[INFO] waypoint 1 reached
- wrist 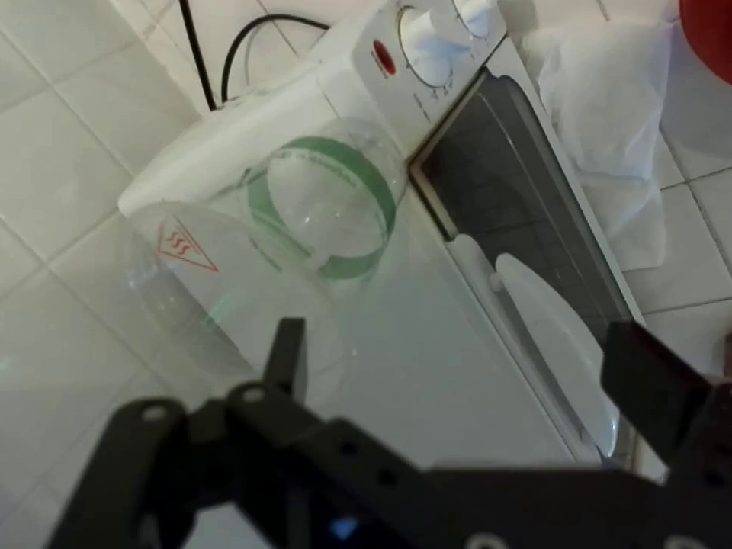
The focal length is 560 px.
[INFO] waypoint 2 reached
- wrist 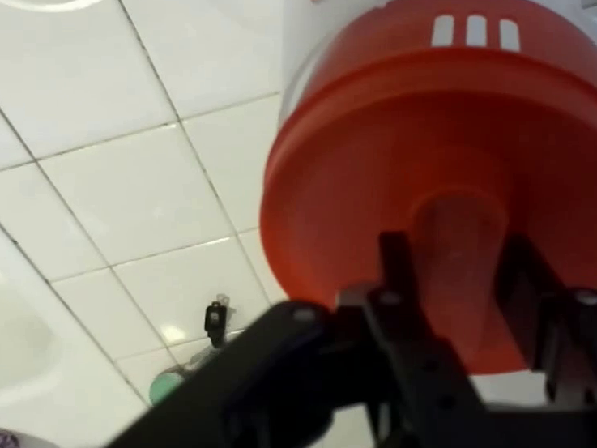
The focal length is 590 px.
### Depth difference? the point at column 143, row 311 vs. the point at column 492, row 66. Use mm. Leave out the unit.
409

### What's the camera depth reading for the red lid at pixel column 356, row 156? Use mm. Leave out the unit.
157

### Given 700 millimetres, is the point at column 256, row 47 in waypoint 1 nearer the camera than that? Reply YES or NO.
YES

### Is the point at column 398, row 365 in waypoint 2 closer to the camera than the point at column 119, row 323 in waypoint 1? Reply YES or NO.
YES

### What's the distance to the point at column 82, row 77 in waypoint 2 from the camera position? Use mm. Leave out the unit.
409

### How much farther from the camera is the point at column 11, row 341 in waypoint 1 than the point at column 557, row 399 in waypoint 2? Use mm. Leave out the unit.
282

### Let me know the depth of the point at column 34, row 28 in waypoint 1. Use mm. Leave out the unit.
470

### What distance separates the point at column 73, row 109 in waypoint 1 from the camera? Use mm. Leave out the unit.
477

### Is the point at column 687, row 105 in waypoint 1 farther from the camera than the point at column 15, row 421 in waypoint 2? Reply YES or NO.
NO

